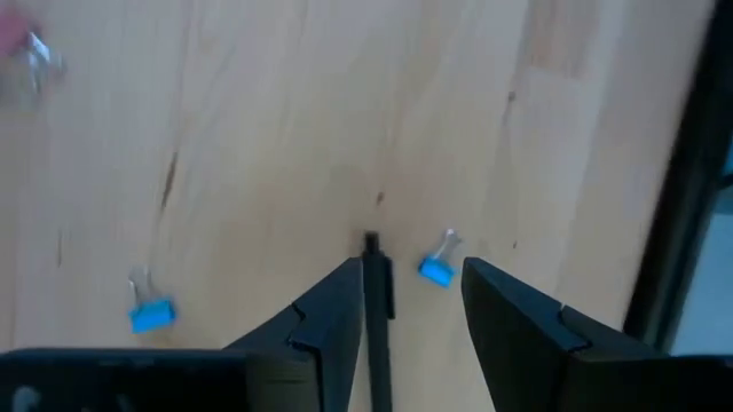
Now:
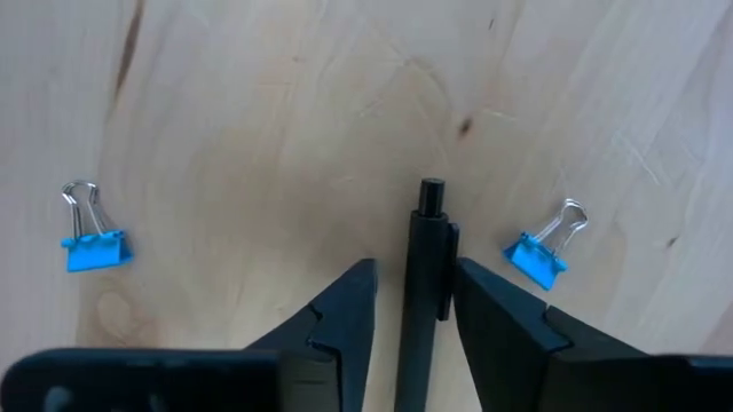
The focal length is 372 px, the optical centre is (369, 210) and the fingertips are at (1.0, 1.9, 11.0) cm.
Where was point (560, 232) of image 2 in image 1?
[448, 250]
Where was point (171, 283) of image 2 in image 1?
[205, 330]
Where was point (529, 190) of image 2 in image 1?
[424, 228]
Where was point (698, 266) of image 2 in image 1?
[533, 256]
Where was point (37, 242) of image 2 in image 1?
[108, 317]
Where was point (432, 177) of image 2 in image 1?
[369, 231]
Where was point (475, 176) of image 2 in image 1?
[391, 225]
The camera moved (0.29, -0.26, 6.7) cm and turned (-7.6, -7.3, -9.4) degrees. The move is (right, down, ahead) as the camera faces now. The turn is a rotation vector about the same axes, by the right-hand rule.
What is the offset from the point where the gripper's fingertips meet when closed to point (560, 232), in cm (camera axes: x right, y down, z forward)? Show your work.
In image 1: (448, 250)
Lens distortion: small
Corrected for the turn = (448, 250) rotated by (7.6, 7.3, 9.4) degrees = (494, 218)
Disparity in x = 494 - 560 = -66 px
Pixels from centre = 494 - 369 = 125 px
Depth = (focal length * move right - pixels from centre * move ahead) / disparity = (372 * 0.29 - 125 * 6.7) / (-66) = (107.88 - 837.5) / (-66) = -729.62 / (-66) = 11.1 cm
Right of the camera = (x - centre x) * depth / focal length = (560 - 369) * 11.1 / 372 = 5.7 cm
Down from the camera = (y - centre y) * depth / focal length = (232 - 210) * 11.1 / 372 = 0.7 cm
Offset = (right, down, depth) - fingertips = (5.7, 0.7, 11.1) - (1.0, 1.9, 11.0) = (4.7, -1.2, 0.1) cm
Between the fingers? maybe
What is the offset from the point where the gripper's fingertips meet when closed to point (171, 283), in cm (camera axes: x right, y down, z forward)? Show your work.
In image 1: (205, 330)
Lens distortion: small
Corrected for the turn = (205, 330) rotated by (7.6, 7.3, 9.4) degrees = (250, 251)
Disparity in x = 250 - 171 = 79 px
Pixels from centre = 250 - 369 = -119 px
Depth = (focal length * move right - pixels from centre * move ahead) / disparity = (372 * 0.29 - (-119) * 6.7) / 79 = (107.88 - (-797.3)) / 79 = 905.18 / 79 = 11.5 cm
Right of the camera = (x - centre x) * depth / focal length = (171 - 369) * 11.5 / 372 = -6.1 cm
Down from the camera = (y - centre y) * depth / focal length = (283 - 210) * 11.5 / 372 = 2.3 cm
Offset = (right, down, depth) - fingertips = (-6.1, 2.3, 11.5) - (1.0, 1.9, 11.0) = (-7.1, 0.4, 0.5) cm
Between the fingers? no
